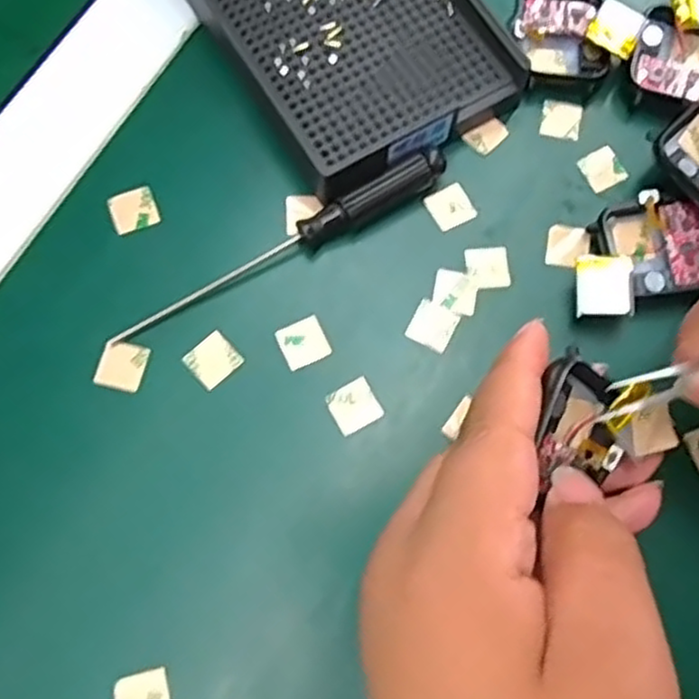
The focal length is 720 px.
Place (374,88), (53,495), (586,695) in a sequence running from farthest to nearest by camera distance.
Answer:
1. (374,88)
2. (53,495)
3. (586,695)

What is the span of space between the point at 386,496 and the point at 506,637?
91mm

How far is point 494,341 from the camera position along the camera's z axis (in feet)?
0.841

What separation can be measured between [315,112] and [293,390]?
0.336 ft

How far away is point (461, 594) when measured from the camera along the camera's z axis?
0.159 metres

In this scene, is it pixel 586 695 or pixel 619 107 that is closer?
pixel 586 695

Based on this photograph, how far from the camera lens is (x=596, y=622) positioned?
157 millimetres

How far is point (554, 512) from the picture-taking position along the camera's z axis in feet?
0.615

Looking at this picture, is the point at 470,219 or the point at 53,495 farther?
the point at 470,219

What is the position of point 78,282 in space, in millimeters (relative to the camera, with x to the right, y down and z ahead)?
(-95, -24, 257)

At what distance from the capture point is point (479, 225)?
267mm

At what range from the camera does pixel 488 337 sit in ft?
0.841

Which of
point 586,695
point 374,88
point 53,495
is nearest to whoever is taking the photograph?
point 586,695

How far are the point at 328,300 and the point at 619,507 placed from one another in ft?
0.391

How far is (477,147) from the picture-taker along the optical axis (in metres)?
0.276

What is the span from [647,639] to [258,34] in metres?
0.238

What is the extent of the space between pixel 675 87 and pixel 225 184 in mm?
179

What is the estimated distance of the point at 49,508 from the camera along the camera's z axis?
23.8 centimetres

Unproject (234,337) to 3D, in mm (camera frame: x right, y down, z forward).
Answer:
(-40, -4, 254)

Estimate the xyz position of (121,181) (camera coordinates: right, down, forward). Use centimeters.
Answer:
(-8.4, -6.2, 26.8)

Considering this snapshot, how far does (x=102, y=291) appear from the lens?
0.257 metres

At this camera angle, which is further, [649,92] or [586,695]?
[649,92]

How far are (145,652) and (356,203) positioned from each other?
6.37 inches
